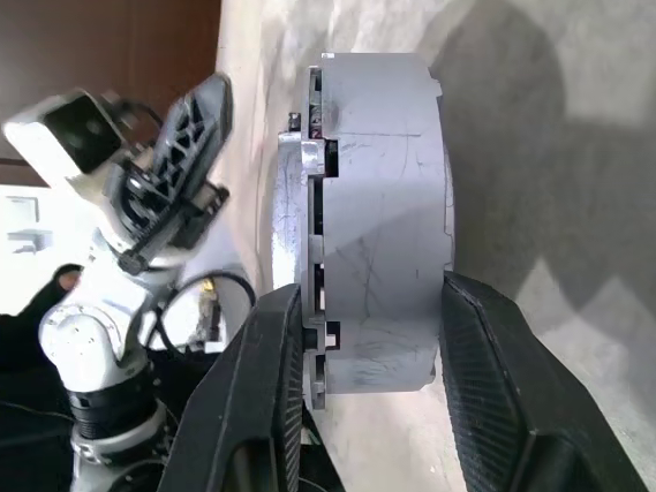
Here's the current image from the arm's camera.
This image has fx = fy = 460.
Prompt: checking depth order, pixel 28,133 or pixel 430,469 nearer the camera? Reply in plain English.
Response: The closer one is pixel 430,469.

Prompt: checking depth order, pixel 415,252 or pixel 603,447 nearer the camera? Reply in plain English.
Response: The closer one is pixel 603,447.

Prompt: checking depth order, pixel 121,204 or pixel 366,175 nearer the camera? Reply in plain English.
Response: The closer one is pixel 366,175.

